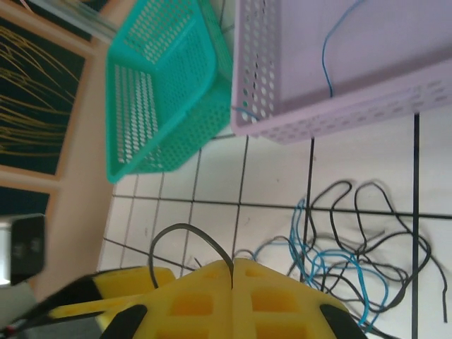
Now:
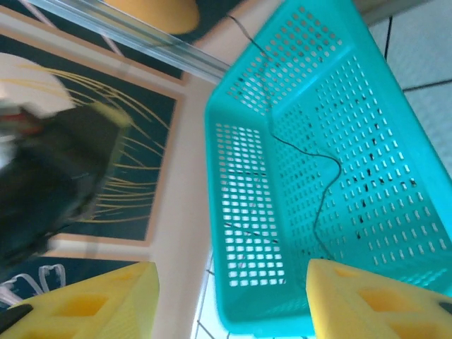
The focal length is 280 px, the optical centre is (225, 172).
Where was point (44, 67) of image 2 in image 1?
out of view
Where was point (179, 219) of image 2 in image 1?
[89, 160]
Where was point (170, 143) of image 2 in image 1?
[80, 94]
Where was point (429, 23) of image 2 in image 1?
out of view
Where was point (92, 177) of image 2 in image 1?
moved
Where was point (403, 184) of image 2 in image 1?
hidden
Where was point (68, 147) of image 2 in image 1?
moved
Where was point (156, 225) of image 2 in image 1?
[66, 163]
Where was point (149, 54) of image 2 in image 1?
[60, 15]
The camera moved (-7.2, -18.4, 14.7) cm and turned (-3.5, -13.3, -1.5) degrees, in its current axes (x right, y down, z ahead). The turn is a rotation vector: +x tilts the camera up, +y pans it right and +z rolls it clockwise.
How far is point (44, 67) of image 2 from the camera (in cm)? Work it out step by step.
In image 1: out of view, so can't triangulate
Depth by eye ~ 47.5 cm
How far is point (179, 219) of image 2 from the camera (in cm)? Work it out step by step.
In image 1: (89, 160)
Lens distortion: small
Corrected for the turn = (89, 160) rotated by (3.5, 13.3, 1.5) degrees = (163, 142)
Disparity in y = 142 - 219 = -77 px
Pixels from centre = 142 - 172 = -30 px
Depth = (focal length * move down - pixels from centre * move ahead) / disparity = (280 * (-18.4) - (-30) * 14.7) / (-77) = (-5152 - (-441)) / (-77) = -4711 / (-77) = 61.2 cm
